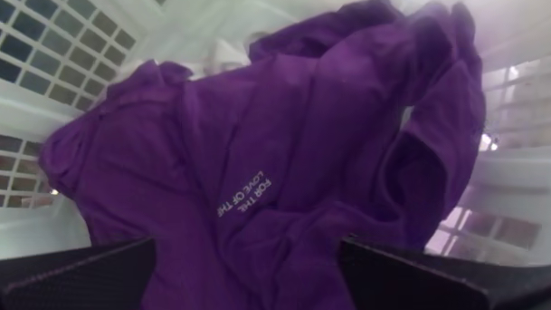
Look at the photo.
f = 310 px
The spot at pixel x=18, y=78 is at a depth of 198 mm.
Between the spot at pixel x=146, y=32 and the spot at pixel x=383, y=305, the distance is 342 mm.
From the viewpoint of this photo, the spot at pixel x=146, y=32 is 310 mm away.
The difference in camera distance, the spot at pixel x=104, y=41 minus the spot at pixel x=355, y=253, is 174 mm.
